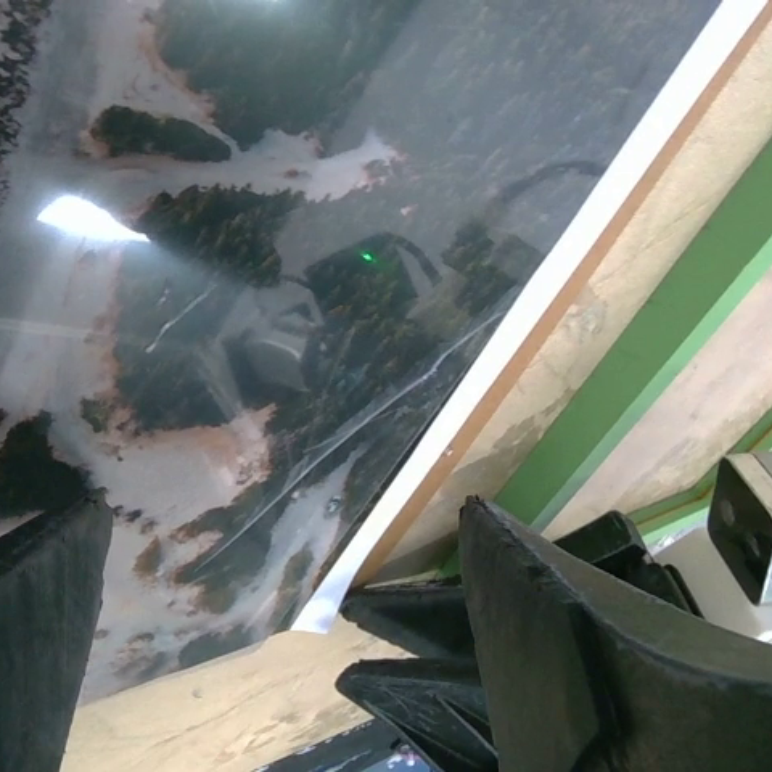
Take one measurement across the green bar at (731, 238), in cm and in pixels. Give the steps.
Physical size ≈ 2.3 cm
Opposite edges: (710, 220), (766, 269)
Apparent size = √((766 − 710)² + (269 − 220)²) = 74 px
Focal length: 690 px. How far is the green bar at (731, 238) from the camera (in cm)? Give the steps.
Depth = focal length × physical size / apparent size = 690 × 2.3 / 74 = 21.4 cm
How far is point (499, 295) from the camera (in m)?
0.184
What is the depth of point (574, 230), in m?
0.183
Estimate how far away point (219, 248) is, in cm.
12.3
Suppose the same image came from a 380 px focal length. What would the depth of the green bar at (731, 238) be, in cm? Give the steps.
Depth = focal length × physical size / apparent size = 380 × 2.3 / 74 = 11.8 cm
